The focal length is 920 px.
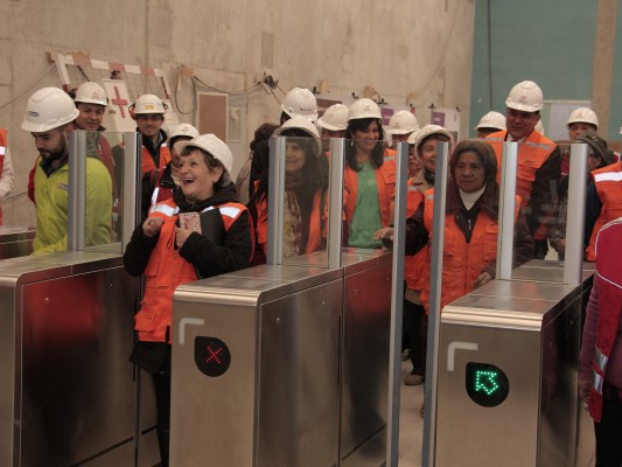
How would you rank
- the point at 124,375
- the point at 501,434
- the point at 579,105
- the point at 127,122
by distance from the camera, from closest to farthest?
the point at 501,434
the point at 124,375
the point at 127,122
the point at 579,105

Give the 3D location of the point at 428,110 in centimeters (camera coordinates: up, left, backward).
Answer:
(205, -197, -1545)

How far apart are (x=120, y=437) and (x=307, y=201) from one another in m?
1.31

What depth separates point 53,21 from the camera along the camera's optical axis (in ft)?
24.4

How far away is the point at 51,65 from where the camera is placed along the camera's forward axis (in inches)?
293

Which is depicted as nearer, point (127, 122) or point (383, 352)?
point (383, 352)

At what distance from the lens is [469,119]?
56.0 feet

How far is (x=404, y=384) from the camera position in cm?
553

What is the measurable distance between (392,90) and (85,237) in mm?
10554

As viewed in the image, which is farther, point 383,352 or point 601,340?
point 383,352

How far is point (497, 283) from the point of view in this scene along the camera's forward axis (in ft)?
10.7

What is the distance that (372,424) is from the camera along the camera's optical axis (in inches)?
167

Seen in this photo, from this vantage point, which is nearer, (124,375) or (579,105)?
(124,375)

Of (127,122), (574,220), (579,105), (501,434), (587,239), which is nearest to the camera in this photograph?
(501,434)

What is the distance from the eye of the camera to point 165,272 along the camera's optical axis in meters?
3.48

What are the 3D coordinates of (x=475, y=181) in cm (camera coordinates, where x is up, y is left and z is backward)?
(19, -61, -343)

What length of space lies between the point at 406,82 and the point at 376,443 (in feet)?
35.6

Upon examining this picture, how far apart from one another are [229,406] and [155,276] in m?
0.73

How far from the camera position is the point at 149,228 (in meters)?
3.41

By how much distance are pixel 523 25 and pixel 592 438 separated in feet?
42.4

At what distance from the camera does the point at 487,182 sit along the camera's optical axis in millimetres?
3412

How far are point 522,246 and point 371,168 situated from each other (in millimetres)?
862

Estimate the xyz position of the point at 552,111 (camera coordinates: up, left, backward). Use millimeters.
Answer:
(2071, -4103, -15753)
